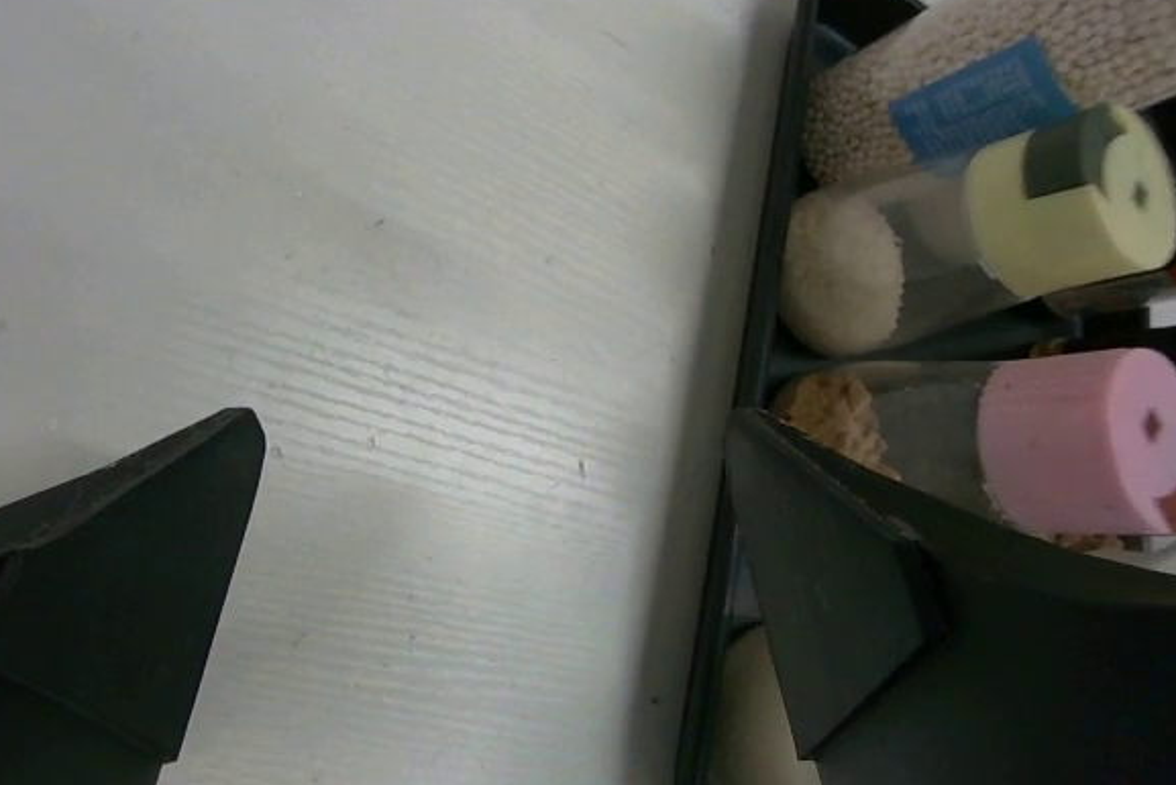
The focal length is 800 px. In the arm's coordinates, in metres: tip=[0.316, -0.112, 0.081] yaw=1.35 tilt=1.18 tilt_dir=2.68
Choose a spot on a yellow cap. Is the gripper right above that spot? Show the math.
Yellow cap: pixel (1071, 217)
Spot straight below the gripper: (361, 459)
Gap right in the picture: about 0.151 m
Gap up in the picture: about 0.061 m
Picture right, in the arm's axes = (cos(yaw), sin(yaw)) = (cos(1.35), sin(1.35)) = (0.219, 0.976)
Picture up, in the arm's axes = (-sin(yaw), cos(yaw)) = (-0.976, 0.219)
Move = gap right * picture right + gap up * picture up = 0.151 * (0.219, 0.976) + 0.061 * (-0.976, 0.219) = (-0.026, 0.161) m
Target = tip + move = (0.316, -0.112) + (-0.026, 0.161) = (0.290, 0.049) m
Length of the move = sqrt((-0.026)^2 + 0.161^2) = 0.163 m
Lined up (within 0.02 m)? 0.163 >= 0.02, so no
